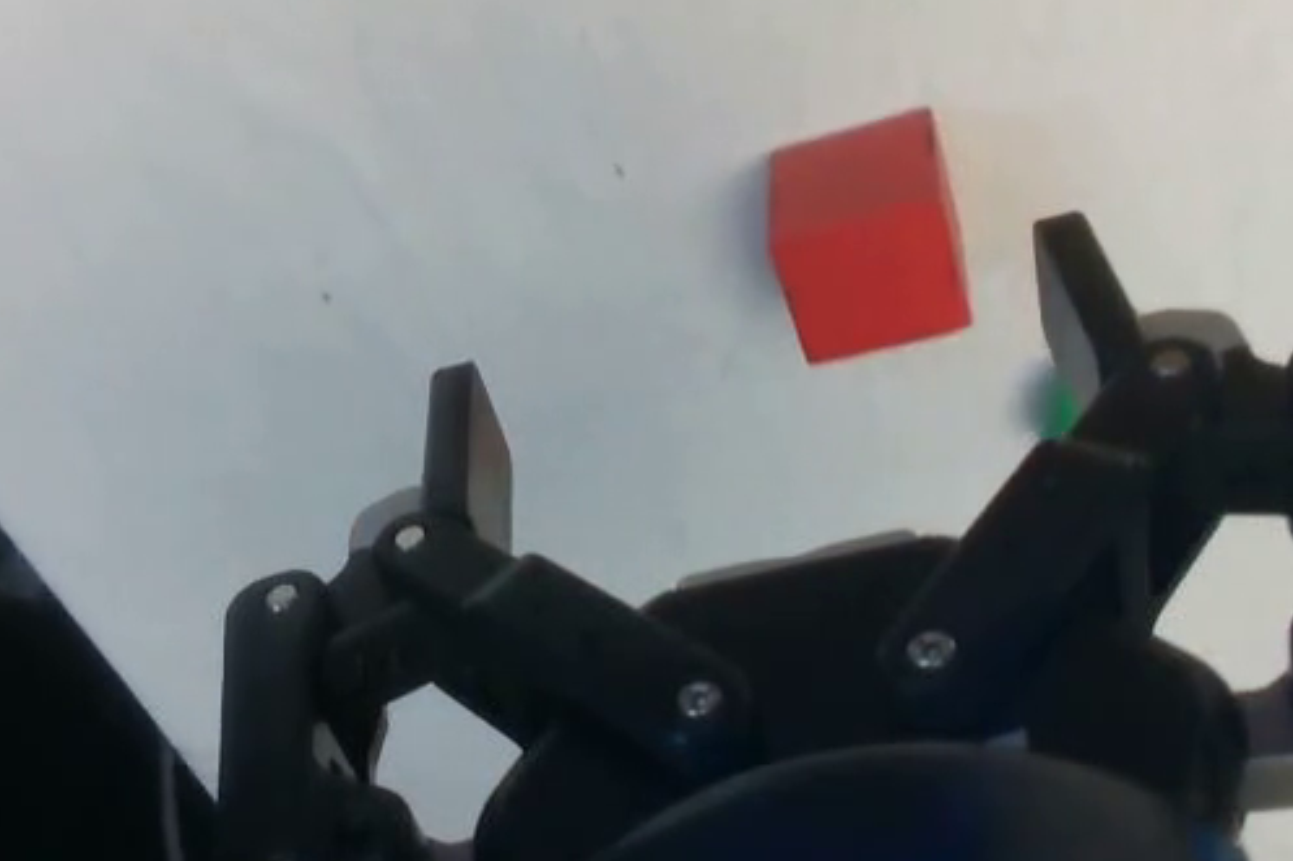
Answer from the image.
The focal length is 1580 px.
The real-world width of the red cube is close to 2 inches.
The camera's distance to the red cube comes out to 17 inches.
